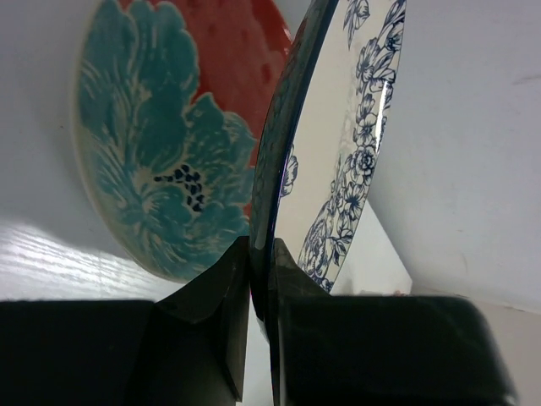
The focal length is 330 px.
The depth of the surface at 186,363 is 5.2 centimetres.
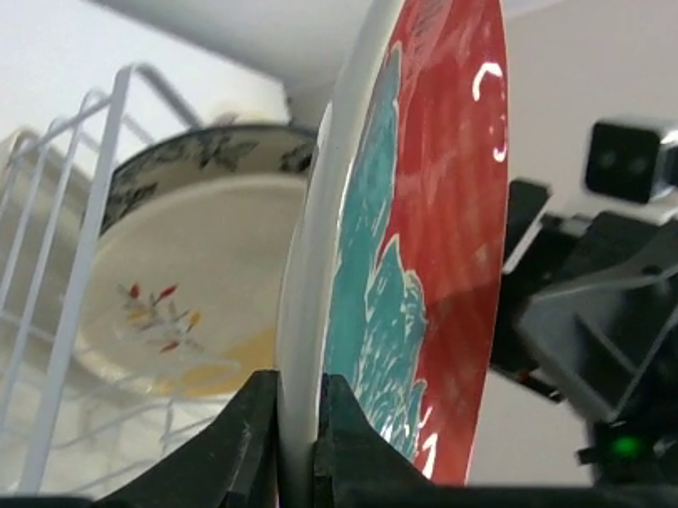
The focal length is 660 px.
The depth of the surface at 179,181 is 33.4 centimetres.
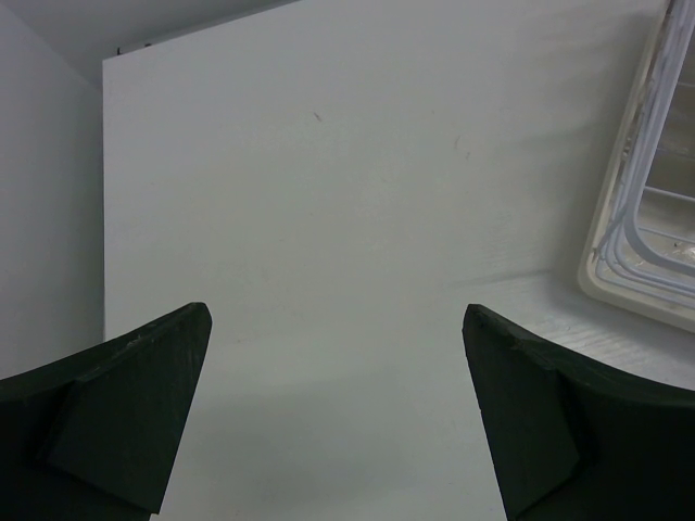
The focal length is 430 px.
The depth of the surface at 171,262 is 39.2 centimetres.
